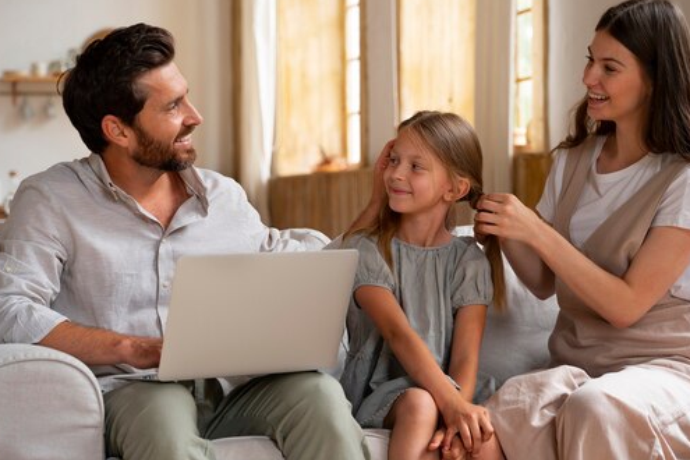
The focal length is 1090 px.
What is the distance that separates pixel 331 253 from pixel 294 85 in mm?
5364

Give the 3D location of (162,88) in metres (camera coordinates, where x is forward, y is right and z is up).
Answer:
(2.24, -0.37, 0.29)

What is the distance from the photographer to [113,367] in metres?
2.09

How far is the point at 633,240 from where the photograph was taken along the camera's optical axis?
86.0 inches

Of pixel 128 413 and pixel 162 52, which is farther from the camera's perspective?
pixel 162 52

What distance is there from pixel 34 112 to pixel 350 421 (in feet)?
18.4

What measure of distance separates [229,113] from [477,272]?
18.5 ft

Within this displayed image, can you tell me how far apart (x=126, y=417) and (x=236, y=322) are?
0.84 ft

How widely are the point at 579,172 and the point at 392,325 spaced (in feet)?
1.91

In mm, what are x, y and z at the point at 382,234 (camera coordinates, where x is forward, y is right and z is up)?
(2282, 79, -10)

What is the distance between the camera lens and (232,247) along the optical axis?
2296 millimetres

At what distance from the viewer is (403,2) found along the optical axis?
18.9 ft

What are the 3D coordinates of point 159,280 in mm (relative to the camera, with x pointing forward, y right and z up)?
(2152, -365, -100)

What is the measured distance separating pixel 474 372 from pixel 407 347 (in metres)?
0.15

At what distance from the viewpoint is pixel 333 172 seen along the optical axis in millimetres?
6358

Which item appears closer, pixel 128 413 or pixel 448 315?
pixel 128 413

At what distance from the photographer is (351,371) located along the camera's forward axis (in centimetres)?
225

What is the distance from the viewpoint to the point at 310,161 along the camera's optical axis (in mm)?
7036

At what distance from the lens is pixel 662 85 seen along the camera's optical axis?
221cm

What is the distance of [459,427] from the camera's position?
6.34 feet
